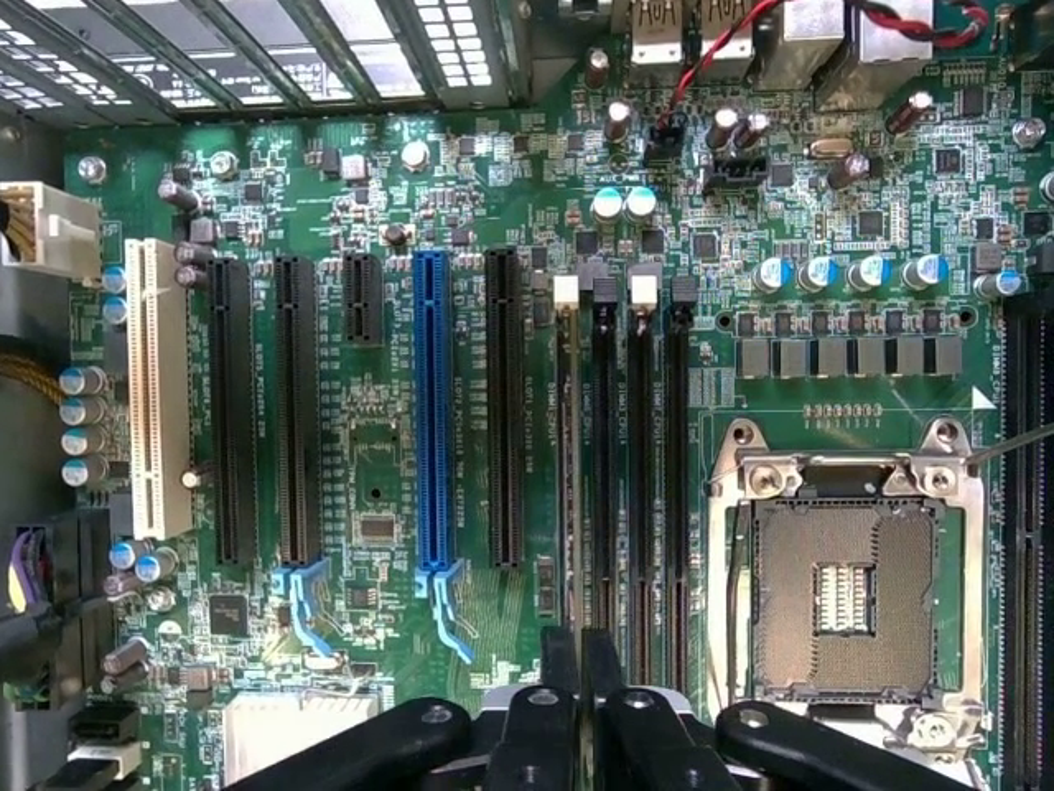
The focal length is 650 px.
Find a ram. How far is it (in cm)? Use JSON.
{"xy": [570, 477], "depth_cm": 18.7}
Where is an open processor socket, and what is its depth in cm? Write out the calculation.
Position in the image: (848, 584)
Endpoints: (708, 600), (982, 600)
Size in the image = 982 - 708 = 274 px
Real size ≈ 7.7 cm
Depth = focal length * real size / size in the image = 650 * 7.7 / 274 = 18.3 cm
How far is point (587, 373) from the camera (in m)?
0.188
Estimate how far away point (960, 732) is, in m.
0.180
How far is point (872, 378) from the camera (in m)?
0.183
